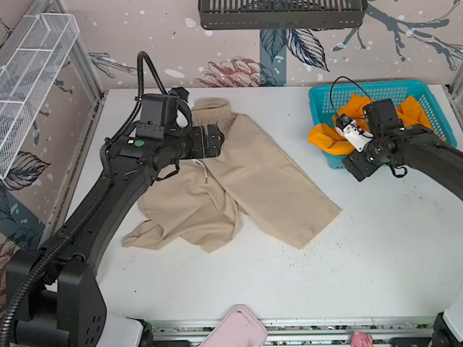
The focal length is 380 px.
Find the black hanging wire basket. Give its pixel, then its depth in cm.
(224, 4), 95.1 cm
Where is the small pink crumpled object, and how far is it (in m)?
(363, 343), 0.733 m
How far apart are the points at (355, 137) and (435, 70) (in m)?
0.528
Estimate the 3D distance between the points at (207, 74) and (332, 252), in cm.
66.6
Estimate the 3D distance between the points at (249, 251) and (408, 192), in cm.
44.2
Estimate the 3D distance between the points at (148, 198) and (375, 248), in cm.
57.3
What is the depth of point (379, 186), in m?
0.984
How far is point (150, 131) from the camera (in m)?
0.647
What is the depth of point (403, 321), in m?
0.812
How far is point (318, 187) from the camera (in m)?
1.002
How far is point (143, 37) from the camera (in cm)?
111.3
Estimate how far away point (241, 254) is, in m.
0.891
